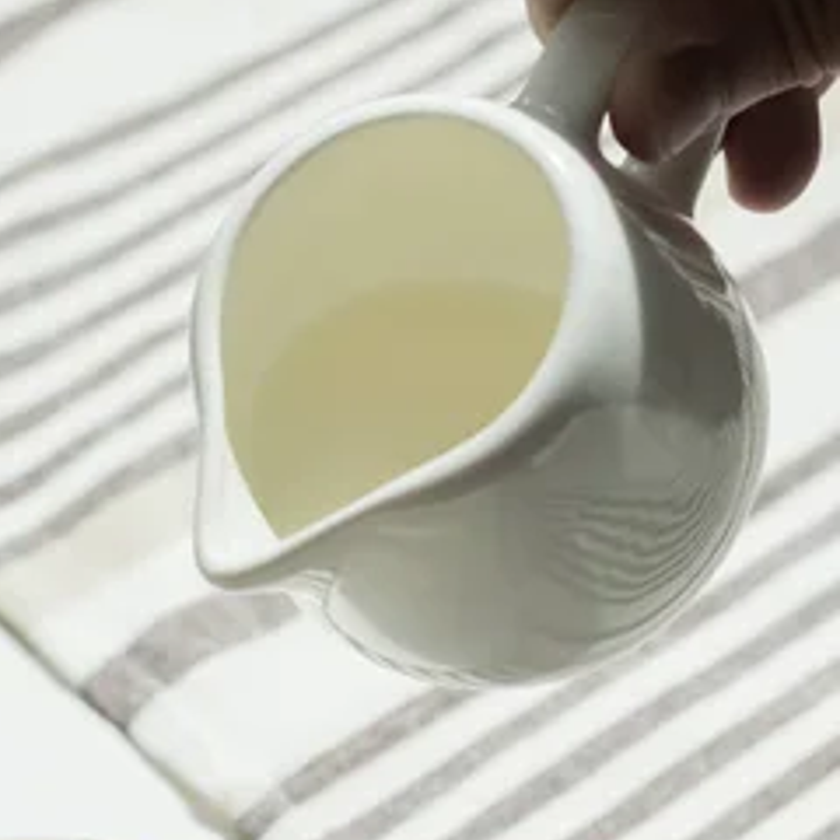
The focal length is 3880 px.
[request] Grasp planning: width of the white ceramic pitcher, in mm? Number only.
[reply] 83
